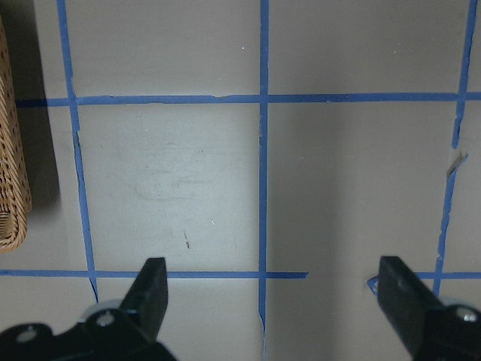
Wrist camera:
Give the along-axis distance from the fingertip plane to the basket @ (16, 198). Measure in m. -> ~0.235 meters
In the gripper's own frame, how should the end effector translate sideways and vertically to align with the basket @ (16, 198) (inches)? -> left 11.1 inches / down 1.3 inches
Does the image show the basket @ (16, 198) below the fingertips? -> no
